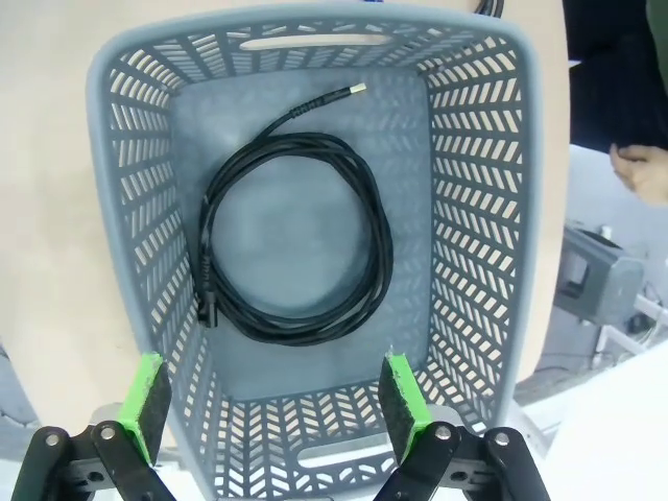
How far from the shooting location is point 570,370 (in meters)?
1.677

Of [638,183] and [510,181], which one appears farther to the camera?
[638,183]

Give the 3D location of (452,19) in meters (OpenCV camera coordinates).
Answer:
(0.057, -0.116, 0.151)

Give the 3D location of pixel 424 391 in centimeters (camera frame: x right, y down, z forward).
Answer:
(8.4, 12.3, 33.5)

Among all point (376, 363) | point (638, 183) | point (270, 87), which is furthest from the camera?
point (638, 183)

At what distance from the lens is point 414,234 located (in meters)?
0.317

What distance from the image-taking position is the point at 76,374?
29.6 centimetres

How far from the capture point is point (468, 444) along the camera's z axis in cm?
8.9

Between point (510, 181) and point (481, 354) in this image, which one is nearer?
point (510, 181)

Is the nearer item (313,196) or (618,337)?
(313,196)

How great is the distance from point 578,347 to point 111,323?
6.586 ft

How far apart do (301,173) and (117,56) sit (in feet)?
0.551

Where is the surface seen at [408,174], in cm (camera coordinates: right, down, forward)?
(6.0, -6.9, 29.8)

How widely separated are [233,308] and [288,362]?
3.08 inches

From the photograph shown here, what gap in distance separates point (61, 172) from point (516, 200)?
1.073 ft

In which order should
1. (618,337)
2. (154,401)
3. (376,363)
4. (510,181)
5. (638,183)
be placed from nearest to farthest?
(154,401) < (510,181) < (376,363) < (638,183) < (618,337)

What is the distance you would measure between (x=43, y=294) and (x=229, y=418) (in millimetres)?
202

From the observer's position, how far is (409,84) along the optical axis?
27.3 centimetres

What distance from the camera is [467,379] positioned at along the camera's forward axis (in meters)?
0.290

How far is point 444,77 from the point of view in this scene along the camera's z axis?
0.810ft

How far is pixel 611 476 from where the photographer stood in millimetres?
532

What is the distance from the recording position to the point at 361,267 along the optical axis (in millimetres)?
318

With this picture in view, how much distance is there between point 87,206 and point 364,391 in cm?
29.3
